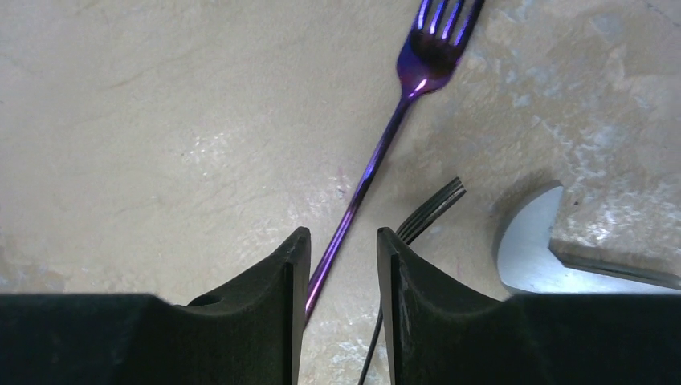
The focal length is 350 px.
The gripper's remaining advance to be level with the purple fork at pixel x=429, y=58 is 0.051 meters.
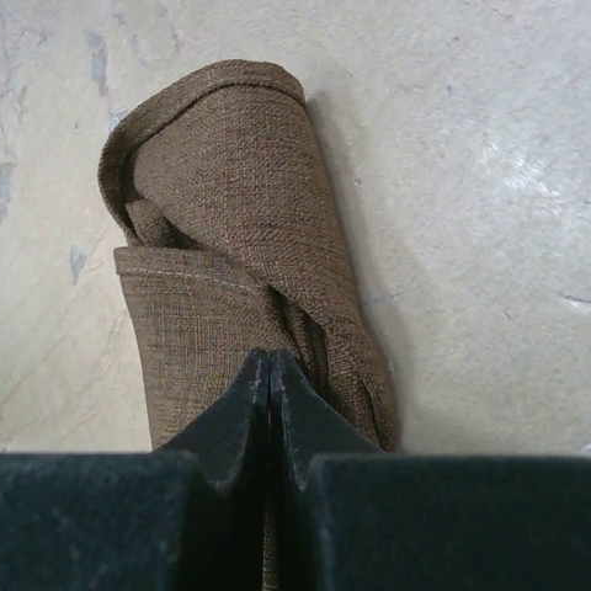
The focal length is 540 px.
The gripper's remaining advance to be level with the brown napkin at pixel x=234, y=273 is 0.014 meters.
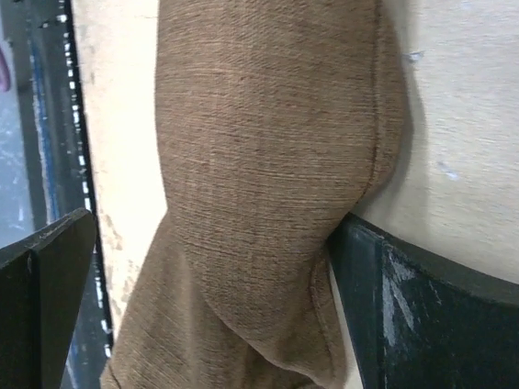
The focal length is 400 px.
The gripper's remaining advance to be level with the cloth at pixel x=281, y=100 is 0.008 meters.
